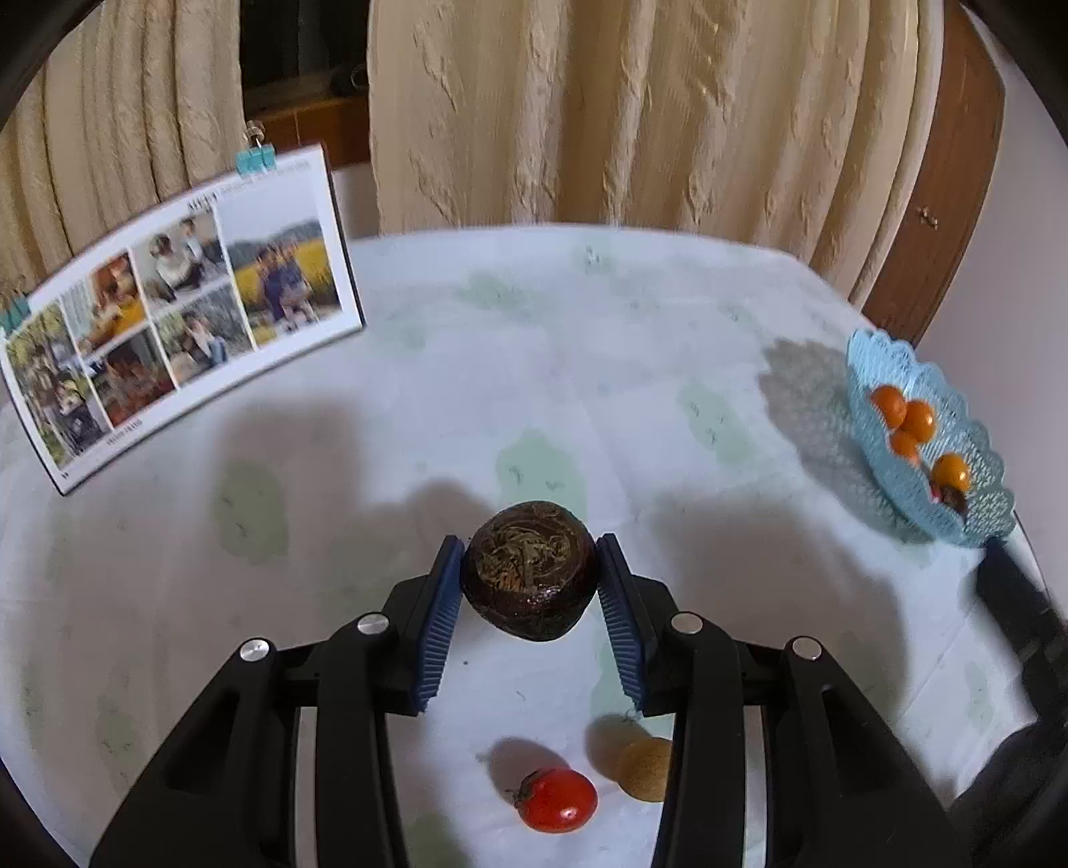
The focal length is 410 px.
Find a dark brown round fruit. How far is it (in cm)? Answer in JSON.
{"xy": [528, 571], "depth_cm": 10.5}
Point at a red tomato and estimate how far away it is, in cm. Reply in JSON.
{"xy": [547, 794], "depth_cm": 9.7}
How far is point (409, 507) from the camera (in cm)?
18.7
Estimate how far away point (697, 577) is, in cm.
17.3
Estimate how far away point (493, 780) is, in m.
0.113
